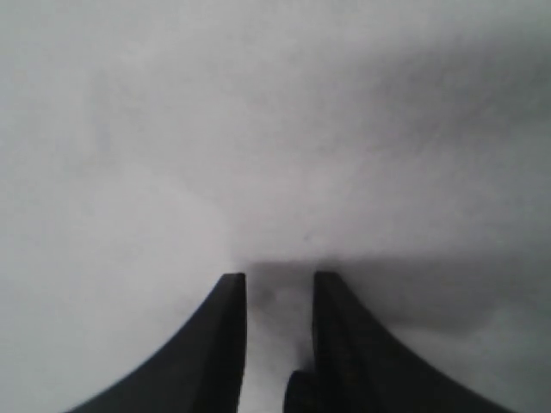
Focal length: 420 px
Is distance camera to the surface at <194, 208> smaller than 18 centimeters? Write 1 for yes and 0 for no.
1
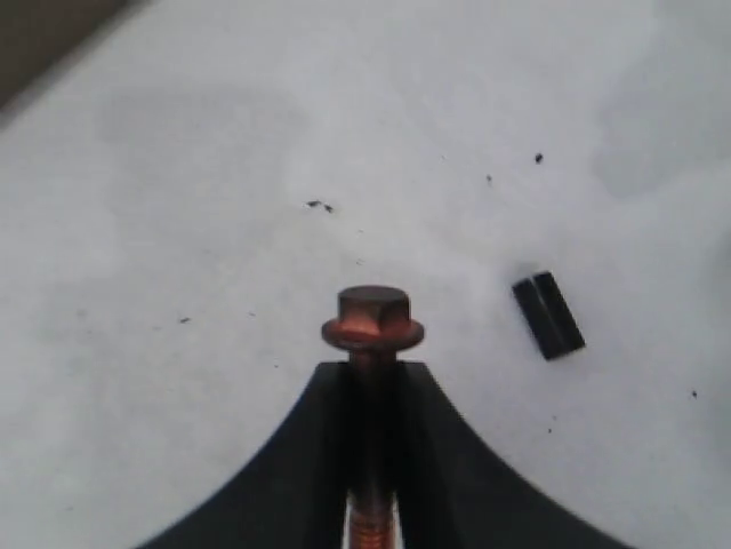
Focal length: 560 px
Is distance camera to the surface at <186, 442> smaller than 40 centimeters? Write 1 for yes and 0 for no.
1
